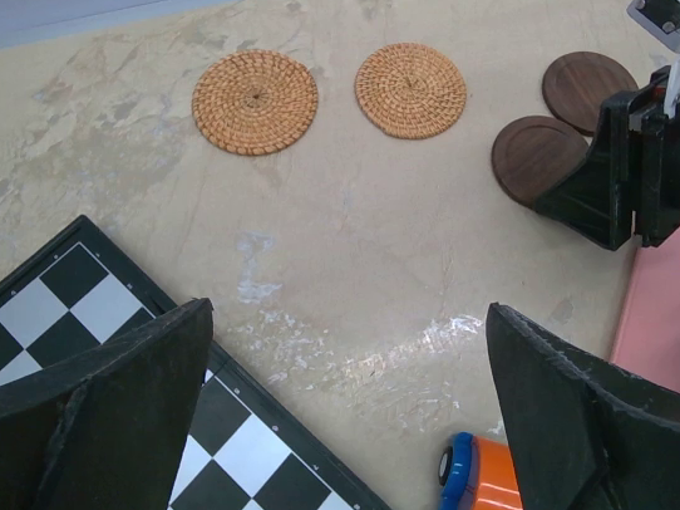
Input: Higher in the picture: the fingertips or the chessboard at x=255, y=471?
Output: The fingertips
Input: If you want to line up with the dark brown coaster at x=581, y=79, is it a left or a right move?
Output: Right
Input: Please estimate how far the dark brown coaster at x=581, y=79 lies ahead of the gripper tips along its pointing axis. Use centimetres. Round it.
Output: ~32 centimetres
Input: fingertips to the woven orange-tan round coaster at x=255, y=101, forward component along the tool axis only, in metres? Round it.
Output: ~0.29 metres
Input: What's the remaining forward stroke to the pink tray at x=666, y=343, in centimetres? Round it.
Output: ~10 centimetres
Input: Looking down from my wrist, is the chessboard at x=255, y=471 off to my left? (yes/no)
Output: Yes
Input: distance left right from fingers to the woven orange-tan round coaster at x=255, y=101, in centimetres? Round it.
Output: Left 9 centimetres
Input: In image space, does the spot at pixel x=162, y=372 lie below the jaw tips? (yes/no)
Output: Yes
